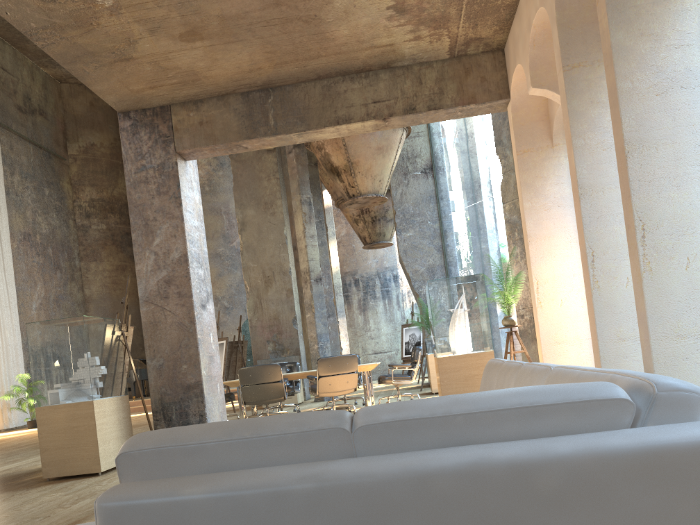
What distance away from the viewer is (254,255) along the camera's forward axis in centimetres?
1390

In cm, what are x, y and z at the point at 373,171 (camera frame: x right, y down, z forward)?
(43, -159, 1118)

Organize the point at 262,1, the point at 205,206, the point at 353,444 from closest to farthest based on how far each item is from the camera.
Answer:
the point at 353,444
the point at 262,1
the point at 205,206

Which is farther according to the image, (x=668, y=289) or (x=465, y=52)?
(x=465, y=52)

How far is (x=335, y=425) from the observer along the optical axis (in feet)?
4.08

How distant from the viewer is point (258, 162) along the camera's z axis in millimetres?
14195

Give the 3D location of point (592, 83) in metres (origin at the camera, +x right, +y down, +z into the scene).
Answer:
(1.78, -1.30, 4.72)

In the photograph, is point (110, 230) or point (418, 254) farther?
point (110, 230)

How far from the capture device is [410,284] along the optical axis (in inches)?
540

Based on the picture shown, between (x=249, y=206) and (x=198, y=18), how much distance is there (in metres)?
8.64

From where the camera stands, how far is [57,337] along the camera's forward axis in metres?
41.9

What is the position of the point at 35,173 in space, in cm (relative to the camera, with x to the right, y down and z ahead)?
(-984, -273, 1970)

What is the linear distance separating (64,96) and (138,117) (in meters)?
17.5

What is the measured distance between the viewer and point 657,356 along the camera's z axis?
11.4 ft

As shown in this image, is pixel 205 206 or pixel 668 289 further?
pixel 205 206

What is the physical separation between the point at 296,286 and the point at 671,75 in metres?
11.0

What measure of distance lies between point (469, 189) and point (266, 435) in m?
47.5

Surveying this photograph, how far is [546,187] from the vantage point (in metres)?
6.58

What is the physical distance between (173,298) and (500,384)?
4.71 metres

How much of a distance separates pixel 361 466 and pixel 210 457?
0.34m

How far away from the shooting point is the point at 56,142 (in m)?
21.3

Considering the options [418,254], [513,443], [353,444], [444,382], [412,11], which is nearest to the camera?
[513,443]

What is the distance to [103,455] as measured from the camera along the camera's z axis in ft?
18.7
